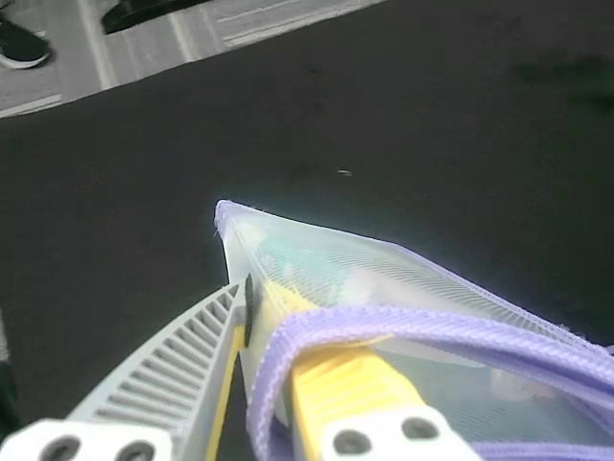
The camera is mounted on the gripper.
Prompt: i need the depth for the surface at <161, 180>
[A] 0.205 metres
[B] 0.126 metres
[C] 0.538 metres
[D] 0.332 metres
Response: D

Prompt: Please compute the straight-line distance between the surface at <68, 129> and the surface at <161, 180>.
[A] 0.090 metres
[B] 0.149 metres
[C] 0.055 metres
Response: A

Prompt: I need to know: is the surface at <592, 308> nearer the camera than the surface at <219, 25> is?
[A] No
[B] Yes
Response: B

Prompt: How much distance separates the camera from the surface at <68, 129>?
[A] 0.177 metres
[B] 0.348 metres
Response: B

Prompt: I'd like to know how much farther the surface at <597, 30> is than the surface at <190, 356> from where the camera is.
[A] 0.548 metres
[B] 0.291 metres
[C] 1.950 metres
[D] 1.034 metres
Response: B

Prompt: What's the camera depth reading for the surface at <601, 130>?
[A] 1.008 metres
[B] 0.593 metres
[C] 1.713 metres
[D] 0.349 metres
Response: D

